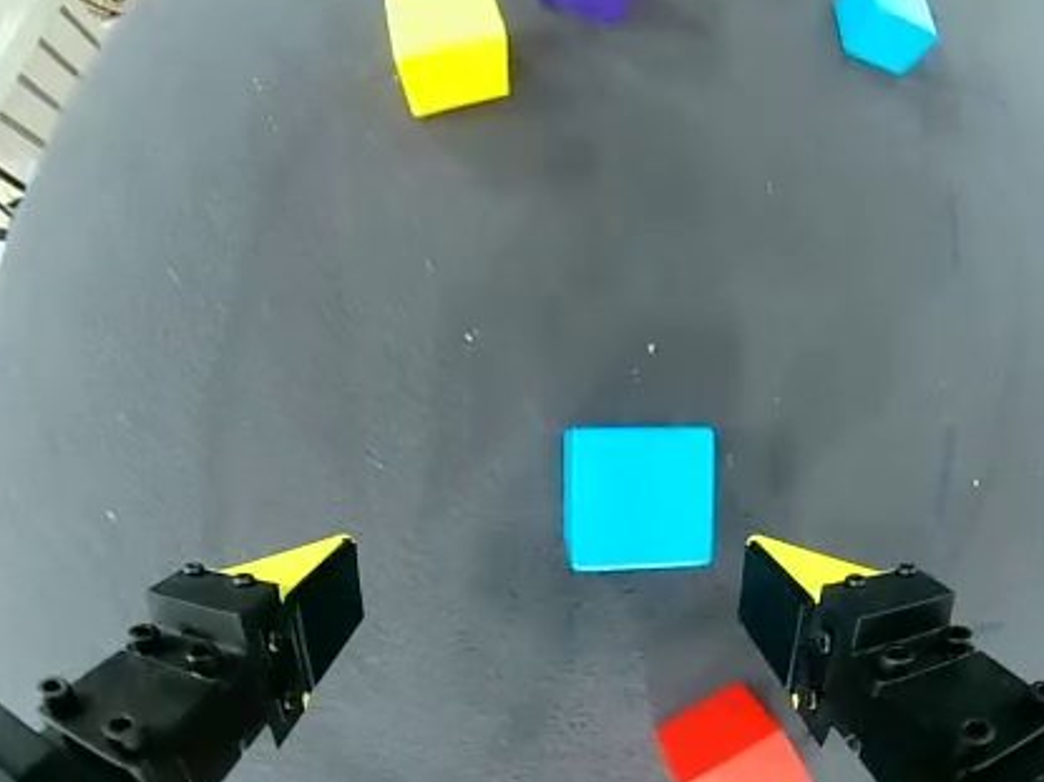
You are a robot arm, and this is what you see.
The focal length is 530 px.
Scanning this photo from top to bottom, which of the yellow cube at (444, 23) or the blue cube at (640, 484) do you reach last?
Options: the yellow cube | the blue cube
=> the blue cube
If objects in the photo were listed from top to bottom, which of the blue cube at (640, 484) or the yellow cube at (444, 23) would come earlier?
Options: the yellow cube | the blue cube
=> the yellow cube
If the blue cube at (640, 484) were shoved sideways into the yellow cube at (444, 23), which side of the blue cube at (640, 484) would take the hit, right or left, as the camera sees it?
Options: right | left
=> left
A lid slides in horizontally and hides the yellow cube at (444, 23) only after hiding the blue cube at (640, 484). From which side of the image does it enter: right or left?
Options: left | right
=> right
